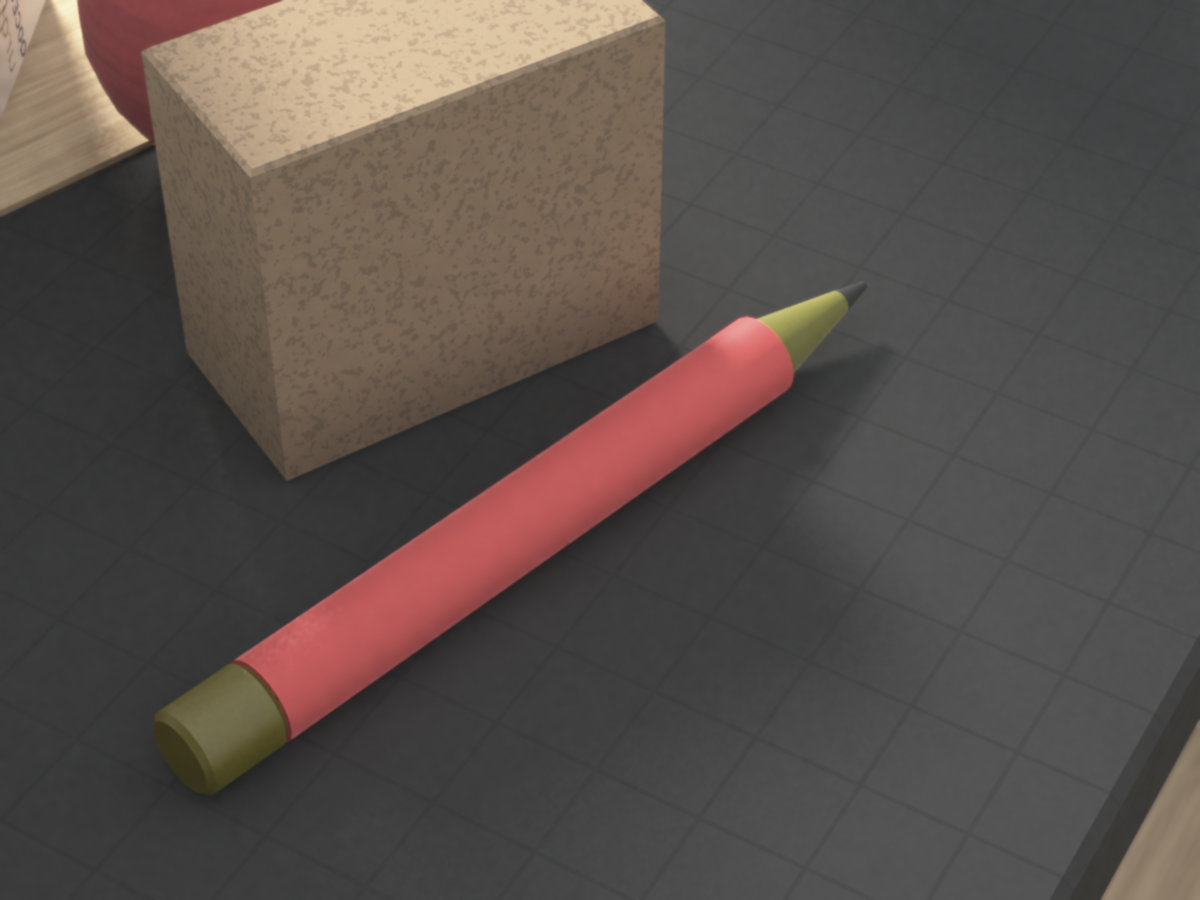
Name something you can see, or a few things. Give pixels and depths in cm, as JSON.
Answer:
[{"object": "box", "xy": [405, 203], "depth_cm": 38.5}]

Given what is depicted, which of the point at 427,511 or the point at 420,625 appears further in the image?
the point at 427,511

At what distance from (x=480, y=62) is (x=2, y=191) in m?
0.118

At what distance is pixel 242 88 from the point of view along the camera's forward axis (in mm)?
378

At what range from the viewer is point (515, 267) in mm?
407

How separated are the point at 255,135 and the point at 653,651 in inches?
3.79

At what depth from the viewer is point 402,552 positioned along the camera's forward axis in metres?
0.380

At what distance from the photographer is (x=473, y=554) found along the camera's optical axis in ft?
1.248

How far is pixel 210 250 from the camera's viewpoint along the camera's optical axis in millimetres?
395

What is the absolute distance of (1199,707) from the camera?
0.403 metres

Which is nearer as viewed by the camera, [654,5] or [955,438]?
[955,438]

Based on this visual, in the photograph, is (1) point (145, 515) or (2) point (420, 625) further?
(1) point (145, 515)

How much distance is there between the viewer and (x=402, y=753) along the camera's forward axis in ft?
1.214

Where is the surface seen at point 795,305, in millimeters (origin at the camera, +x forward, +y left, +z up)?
(424, -32, 24)

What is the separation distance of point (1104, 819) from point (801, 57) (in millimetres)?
183

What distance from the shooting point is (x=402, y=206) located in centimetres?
38.5

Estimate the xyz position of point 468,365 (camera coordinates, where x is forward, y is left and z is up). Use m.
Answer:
(0.415, 0.021, 0.014)

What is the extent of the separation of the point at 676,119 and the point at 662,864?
0.169 m
